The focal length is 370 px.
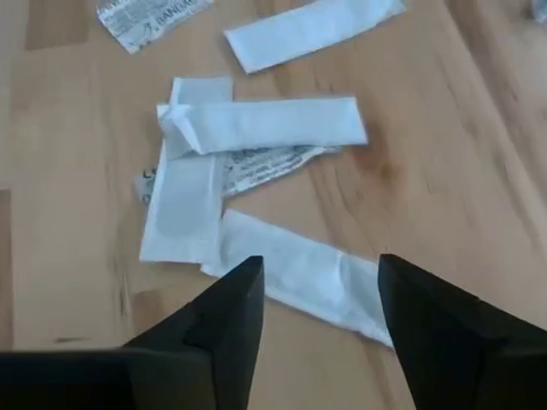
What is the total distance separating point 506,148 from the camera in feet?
0.532

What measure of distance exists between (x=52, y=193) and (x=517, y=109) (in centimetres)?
21.2

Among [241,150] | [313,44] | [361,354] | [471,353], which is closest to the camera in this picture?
[471,353]

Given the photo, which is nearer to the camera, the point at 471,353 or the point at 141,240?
the point at 471,353

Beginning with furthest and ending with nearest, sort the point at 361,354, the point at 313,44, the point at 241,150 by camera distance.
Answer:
the point at 313,44, the point at 241,150, the point at 361,354

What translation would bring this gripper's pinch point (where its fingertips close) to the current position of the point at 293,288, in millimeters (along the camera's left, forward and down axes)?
(8, 35, 14)

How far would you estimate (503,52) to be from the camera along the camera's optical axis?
17.8 cm

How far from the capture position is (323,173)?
0.526ft

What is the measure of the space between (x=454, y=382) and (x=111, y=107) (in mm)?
170

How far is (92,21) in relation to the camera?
189mm

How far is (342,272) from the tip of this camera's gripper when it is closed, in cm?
4.0

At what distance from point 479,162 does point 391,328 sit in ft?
0.340

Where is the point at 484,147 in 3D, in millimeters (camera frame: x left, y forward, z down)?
(-96, 162, -26)

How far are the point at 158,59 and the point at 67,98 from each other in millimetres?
45

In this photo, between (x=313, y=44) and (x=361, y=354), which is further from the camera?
(x=313, y=44)

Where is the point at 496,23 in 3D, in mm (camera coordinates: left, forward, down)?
(-115, 184, -94)

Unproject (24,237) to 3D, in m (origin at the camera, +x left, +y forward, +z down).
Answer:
(0.101, 0.155, 0.013)

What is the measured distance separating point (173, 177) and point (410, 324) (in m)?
0.109

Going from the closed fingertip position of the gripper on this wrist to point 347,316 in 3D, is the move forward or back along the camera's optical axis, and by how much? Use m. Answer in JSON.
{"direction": "forward", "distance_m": 0.031}

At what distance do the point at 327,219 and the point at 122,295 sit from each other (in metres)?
0.087

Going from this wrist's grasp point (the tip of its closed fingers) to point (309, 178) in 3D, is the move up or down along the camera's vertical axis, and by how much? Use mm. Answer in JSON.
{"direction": "up", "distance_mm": 30}

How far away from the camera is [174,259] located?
0.460 feet

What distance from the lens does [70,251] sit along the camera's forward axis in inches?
5.99

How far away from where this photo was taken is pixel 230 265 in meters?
0.147

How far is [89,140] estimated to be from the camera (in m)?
0.168

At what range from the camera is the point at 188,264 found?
0.149 m

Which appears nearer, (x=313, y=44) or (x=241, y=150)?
(x=241, y=150)
